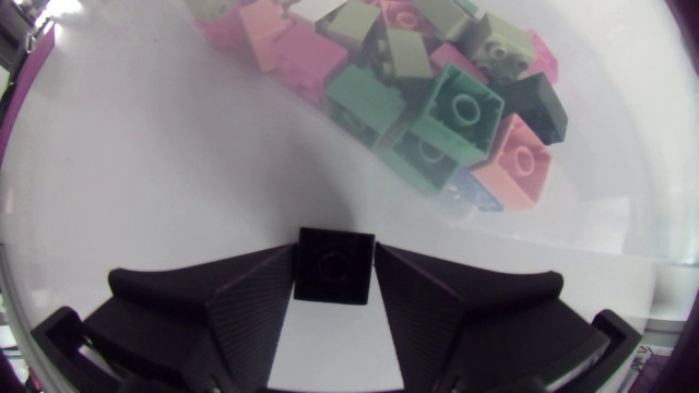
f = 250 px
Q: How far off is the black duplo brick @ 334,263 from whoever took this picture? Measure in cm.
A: 10.1 cm
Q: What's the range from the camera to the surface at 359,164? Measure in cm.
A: 12.9 cm
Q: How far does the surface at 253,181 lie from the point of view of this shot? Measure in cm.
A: 12.4 cm
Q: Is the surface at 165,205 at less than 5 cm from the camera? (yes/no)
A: no
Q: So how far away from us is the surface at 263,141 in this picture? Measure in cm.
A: 12.8 cm
